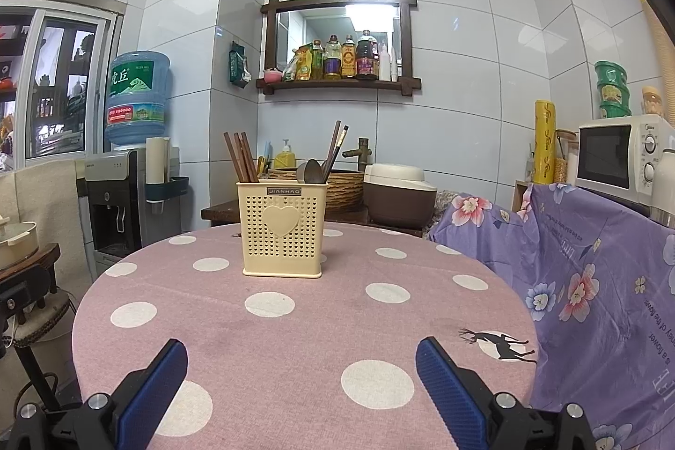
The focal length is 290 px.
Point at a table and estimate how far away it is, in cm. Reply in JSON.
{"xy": [301, 339], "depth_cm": 31.9}
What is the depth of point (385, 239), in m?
0.708
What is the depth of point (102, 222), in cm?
99.7
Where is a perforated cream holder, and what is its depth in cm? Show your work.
Pixel: (282, 232)
Opposite edges: (278, 276), (282, 180)
Size in pixels = sqrt((282 - 278)^2 + (276 - 180)^2) = 96 px
True size: about 15.9 cm
Depth = focal length * true size / size in pixels = 290 * 15.9 / 96 = 48.0 cm
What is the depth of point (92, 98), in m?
0.875
